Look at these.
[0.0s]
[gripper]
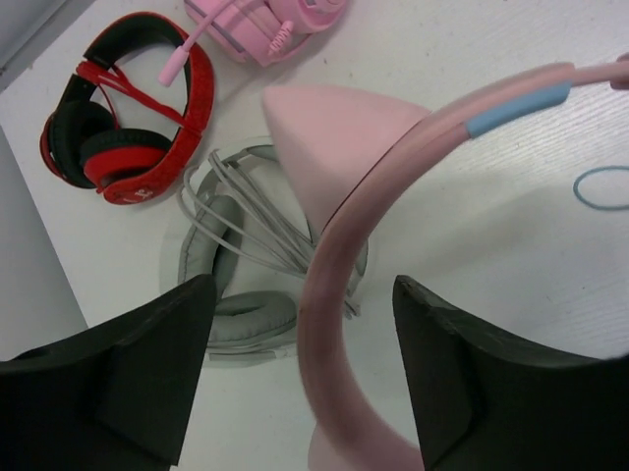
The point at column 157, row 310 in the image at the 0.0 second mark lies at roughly 4.1in from the camera.
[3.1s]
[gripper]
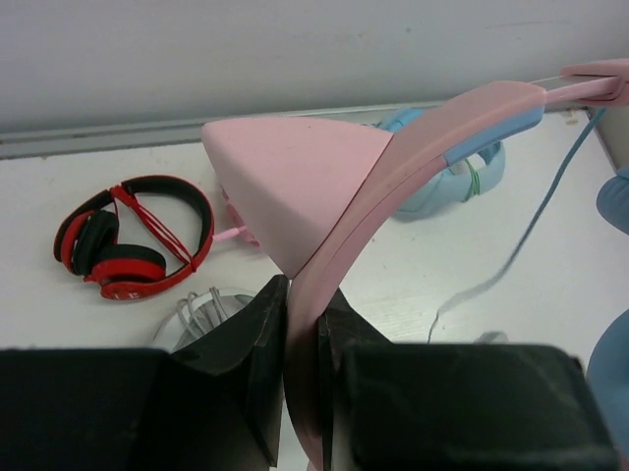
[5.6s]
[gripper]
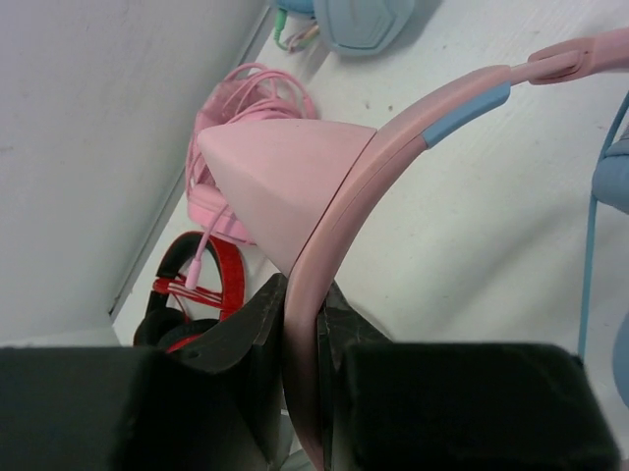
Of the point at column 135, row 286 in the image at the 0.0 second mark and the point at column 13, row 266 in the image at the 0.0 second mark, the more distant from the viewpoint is the point at column 13, row 266 in the image at the 0.0 second mark.
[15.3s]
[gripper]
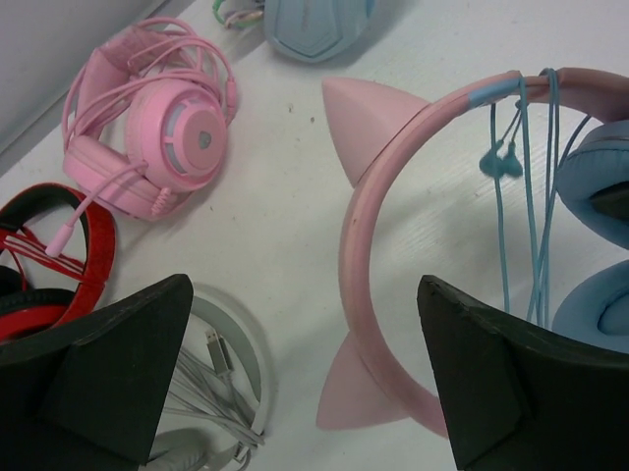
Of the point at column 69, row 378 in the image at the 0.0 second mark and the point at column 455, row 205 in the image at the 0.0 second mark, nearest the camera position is the point at column 69, row 378 in the image at the 0.0 second mark.
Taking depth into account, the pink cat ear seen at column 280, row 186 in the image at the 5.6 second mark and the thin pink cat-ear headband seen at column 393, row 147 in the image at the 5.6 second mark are 1.3in apart.
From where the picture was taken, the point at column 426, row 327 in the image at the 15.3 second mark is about 5.4in away.
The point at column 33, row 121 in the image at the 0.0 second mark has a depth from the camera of 19.2in.
